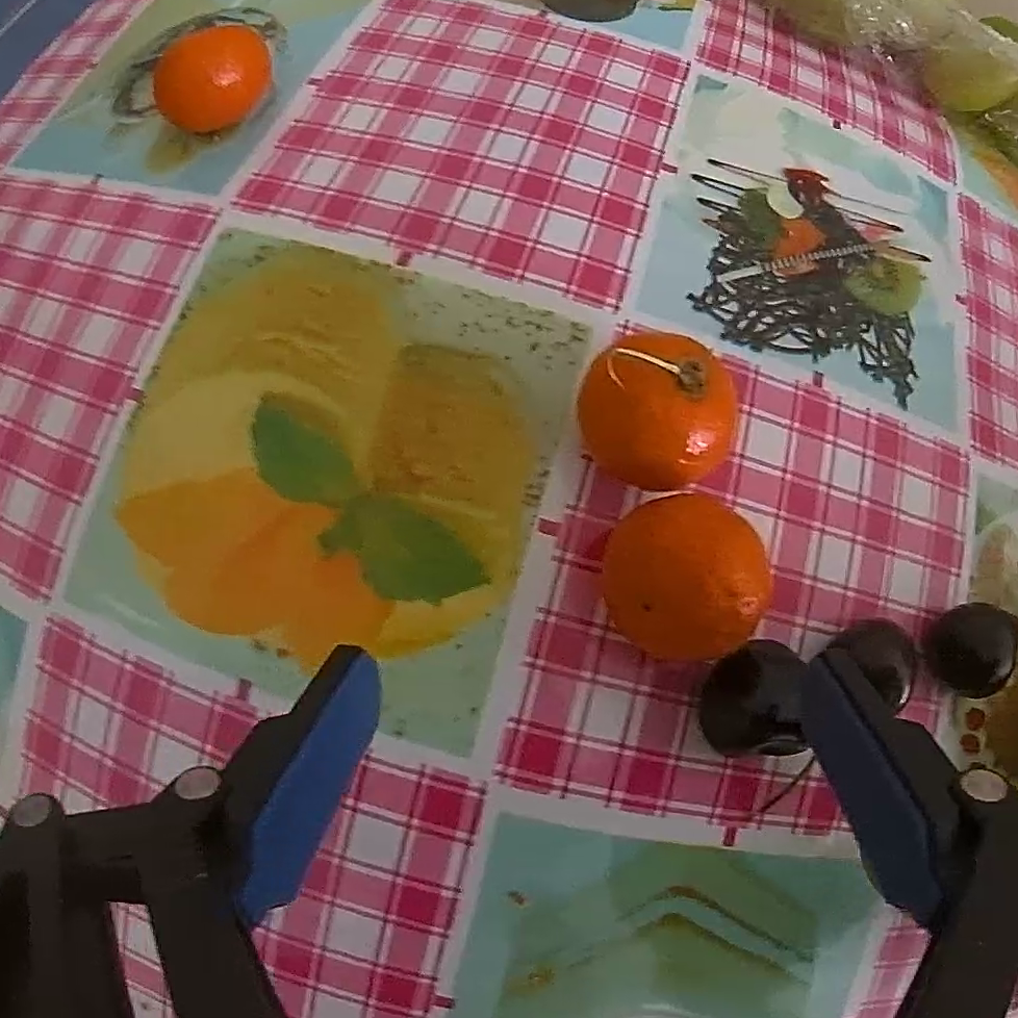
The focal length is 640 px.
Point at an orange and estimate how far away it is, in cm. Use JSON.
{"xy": [687, 574], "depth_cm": 12.6}
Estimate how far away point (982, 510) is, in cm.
18.2
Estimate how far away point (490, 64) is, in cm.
19.2
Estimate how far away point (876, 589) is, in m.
0.168
